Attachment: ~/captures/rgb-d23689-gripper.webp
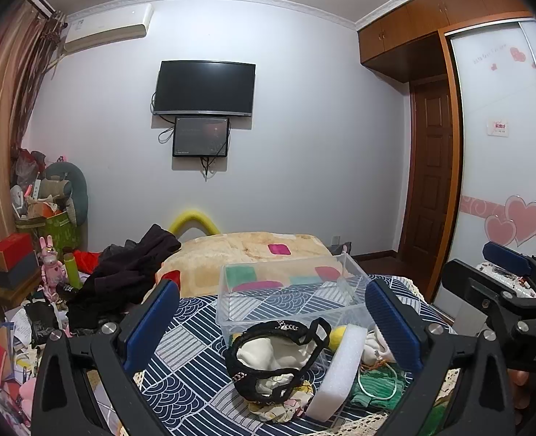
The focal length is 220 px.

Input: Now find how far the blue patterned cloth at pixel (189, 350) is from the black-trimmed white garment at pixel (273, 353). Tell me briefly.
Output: Straight line: 15 centimetres.
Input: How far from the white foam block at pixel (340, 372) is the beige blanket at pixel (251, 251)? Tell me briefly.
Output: 72 centimetres or so.
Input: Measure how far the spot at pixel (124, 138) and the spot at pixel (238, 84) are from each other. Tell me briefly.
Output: roughly 92 centimetres
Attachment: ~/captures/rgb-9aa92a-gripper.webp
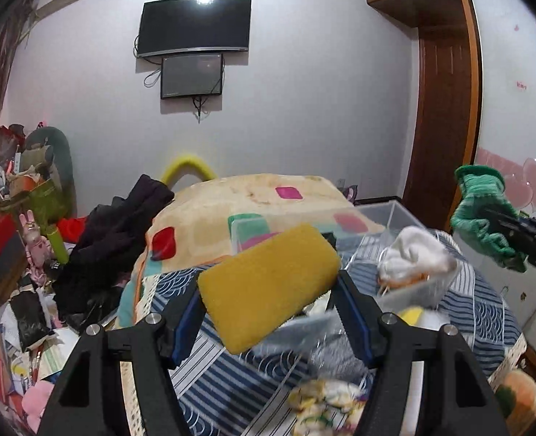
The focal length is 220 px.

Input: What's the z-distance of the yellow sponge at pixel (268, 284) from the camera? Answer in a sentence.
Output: It's roughly 9 centimetres from the lens.
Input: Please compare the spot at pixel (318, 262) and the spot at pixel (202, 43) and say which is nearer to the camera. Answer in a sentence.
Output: The spot at pixel (318, 262) is nearer.
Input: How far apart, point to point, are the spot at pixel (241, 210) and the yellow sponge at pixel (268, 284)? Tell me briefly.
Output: Close to 54 centimetres.
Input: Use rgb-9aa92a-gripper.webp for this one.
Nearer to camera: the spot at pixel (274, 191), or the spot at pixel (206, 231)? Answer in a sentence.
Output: The spot at pixel (206, 231) is in front.
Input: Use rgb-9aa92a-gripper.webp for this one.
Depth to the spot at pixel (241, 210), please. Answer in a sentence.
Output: It's roughly 63 centimetres from the lens.
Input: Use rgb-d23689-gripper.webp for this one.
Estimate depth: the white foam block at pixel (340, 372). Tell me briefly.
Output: Depth: 18 centimetres.
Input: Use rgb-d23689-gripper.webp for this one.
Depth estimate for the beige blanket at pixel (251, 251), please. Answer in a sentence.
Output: It's 88 centimetres away.
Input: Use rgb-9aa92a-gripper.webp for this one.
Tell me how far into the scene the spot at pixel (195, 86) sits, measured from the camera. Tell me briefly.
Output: Looks like 116 centimetres.
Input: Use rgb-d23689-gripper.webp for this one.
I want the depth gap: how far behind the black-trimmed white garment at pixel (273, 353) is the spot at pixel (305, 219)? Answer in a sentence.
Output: I'd say 166 centimetres.
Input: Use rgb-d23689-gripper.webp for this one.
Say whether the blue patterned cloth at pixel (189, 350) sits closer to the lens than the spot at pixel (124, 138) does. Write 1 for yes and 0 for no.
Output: 1
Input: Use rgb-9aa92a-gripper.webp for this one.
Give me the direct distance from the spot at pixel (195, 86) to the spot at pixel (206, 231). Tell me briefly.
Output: Roughly 107 centimetres in a straight line.
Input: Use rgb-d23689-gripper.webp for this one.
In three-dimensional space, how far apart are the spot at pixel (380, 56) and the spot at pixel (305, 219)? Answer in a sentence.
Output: It comes to 169 centimetres.
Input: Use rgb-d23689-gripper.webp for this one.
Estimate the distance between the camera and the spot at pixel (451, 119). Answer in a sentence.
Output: The spot at pixel (451, 119) sits about 139 centimetres away.
